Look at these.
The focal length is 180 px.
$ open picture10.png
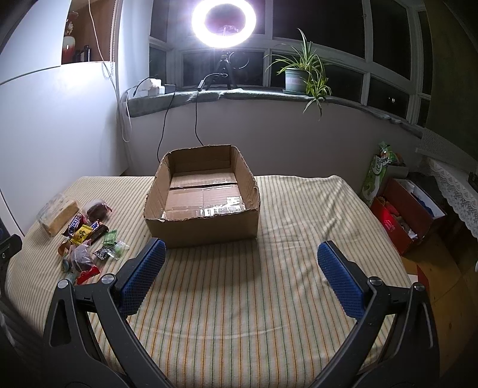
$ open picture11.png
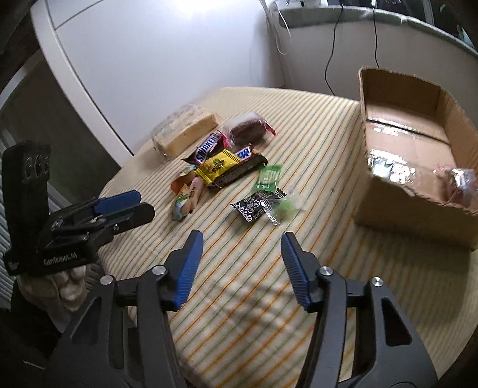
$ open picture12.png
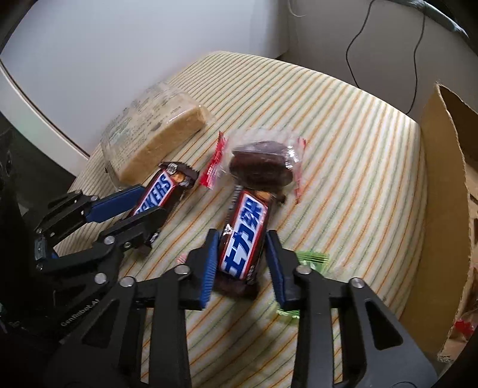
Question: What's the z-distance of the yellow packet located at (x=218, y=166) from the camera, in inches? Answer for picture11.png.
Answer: 7.7 in

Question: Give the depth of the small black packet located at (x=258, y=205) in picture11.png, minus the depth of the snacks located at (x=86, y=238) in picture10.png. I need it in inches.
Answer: -2.2 in

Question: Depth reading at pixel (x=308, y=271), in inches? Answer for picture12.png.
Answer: 2.8 in

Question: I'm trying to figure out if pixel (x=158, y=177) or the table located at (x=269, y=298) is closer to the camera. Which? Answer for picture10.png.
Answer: the table located at (x=269, y=298)

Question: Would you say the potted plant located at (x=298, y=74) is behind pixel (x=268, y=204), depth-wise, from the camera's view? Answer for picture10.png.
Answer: yes

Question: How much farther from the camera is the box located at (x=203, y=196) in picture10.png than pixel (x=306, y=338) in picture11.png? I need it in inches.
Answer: 10.8 in

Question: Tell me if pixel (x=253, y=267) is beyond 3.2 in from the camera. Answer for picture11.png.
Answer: yes

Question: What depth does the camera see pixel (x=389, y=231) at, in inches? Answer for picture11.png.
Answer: 4.6 in

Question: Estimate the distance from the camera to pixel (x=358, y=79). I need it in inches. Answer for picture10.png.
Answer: 43.9 in

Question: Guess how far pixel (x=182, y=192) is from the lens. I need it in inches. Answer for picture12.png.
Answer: 5.3 in

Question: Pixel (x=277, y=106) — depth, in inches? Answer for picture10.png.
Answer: 24.6 in

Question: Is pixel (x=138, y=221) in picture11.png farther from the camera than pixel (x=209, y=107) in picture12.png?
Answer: no

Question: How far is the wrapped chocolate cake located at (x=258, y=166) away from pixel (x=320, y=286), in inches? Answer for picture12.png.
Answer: 3.0 in

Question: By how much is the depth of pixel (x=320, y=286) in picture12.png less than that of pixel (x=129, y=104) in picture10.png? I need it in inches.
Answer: 21.8 in

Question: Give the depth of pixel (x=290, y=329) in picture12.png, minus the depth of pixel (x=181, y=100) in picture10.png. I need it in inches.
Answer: -21.0 in

